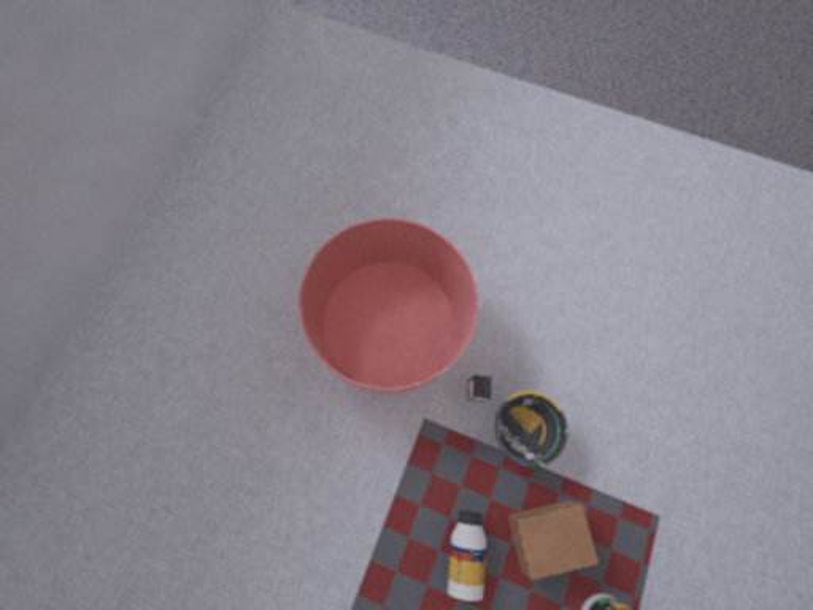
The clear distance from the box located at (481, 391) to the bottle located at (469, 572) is 14.4 cm.
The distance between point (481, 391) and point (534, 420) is 9.8 cm.
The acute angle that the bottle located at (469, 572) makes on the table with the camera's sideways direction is 84°.
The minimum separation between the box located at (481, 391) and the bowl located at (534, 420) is 1.6 cm.
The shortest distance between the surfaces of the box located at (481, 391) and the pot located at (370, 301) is 3.3 cm.
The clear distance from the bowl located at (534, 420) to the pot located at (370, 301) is 8.5 cm.
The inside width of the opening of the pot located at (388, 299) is 21.5 cm.
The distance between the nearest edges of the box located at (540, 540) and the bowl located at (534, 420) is 5.6 cm.
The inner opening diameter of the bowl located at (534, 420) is 8.8 cm.
